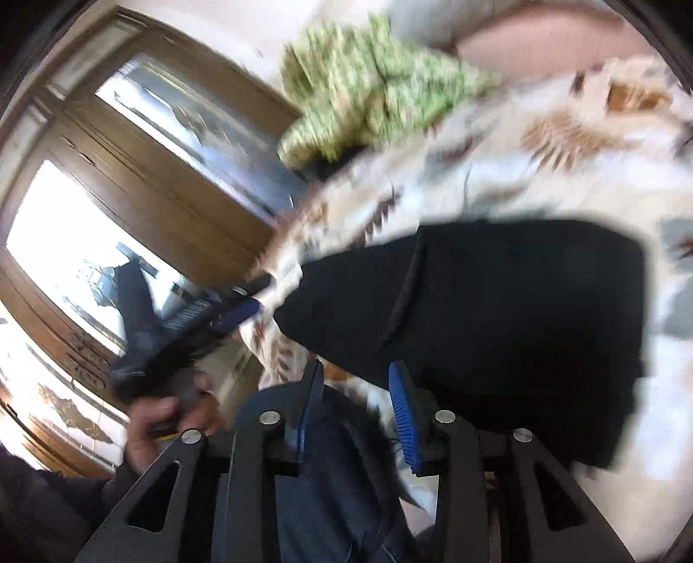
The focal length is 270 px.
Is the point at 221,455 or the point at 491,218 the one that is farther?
the point at 491,218

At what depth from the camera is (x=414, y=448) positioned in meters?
0.069

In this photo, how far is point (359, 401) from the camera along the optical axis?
0.726 ft

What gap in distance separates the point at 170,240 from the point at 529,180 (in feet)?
4.154

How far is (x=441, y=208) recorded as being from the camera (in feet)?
0.909

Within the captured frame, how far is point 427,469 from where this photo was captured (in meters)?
0.065

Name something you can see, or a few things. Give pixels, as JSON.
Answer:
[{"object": "pants", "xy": [519, 312]}]

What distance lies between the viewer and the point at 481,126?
320mm

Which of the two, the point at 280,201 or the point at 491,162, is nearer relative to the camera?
the point at 491,162

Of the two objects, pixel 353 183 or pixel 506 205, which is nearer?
pixel 506 205

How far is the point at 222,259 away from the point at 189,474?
4.000 ft

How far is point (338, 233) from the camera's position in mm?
445

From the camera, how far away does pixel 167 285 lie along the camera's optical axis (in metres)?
1.066

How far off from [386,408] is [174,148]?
1.360 metres

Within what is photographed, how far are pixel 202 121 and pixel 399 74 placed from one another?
1.025 metres

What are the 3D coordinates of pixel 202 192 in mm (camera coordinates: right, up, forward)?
(-688, 483, 1002)

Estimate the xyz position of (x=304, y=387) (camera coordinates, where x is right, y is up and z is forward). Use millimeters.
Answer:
(-19, -34, 97)

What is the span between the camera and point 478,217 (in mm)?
226
